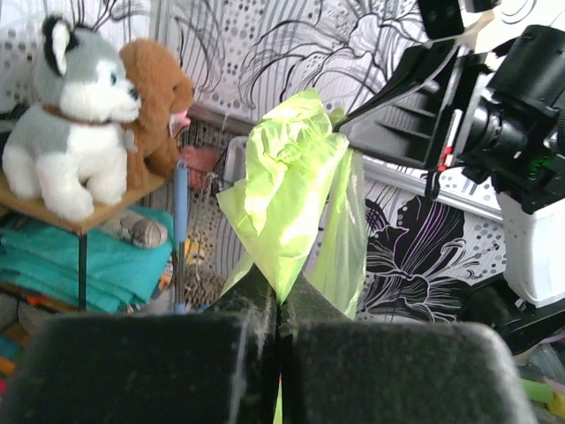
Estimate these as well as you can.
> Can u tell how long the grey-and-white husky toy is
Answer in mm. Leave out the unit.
229
